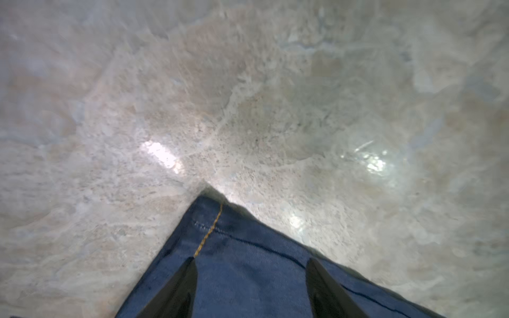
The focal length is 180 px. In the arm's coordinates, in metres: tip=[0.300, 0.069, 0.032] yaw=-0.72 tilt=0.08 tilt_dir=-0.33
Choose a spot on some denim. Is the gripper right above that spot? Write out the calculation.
Denim: pixel (251, 262)
Where the gripper would land: (248, 229)
Error right in the picture ≈ 0.002 m
Error up in the picture ≈ -0.031 m
Picture right, in the arm's axes = (cos(yaw), sin(yaw)) = (cos(-0.72), sin(-0.72)) = (0.752, -0.659)
Picture up, in the arm's axes = (-sin(yaw), cos(yaw)) = (0.659, 0.752)
Move = error right × picture right + error up × picture up = 0.002 × (0.752, -0.659) + (-0.031) × (0.659, 0.752) = (-0.019, -0.025) m
Target = tip + move = (0.300, 0.069) + (-0.019, -0.025) = (0.281, 0.044) m
Distance to move = √((-0.019)² + (-0.025)²) = 0.031 m
Lined up (within 0.02 m)? 0.031 ≥ 0.02, so no
